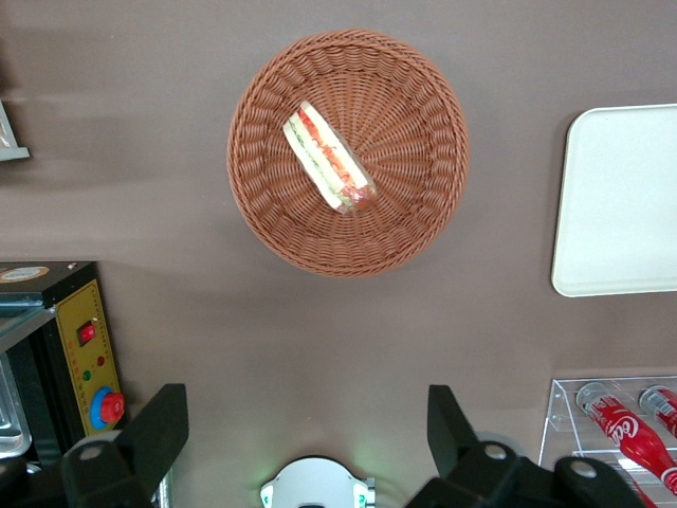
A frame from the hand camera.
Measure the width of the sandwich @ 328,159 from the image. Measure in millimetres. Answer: The breadth of the sandwich @ 328,159 is about 53 mm.
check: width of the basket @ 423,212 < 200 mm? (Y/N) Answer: N
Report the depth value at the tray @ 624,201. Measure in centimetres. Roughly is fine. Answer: The z-distance from the camera to the tray @ 624,201 is 57 cm.
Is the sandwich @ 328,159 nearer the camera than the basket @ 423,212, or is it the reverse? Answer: The sandwich @ 328,159 and the basket @ 423,212 differ in depth, and the closer of them is the sandwich.
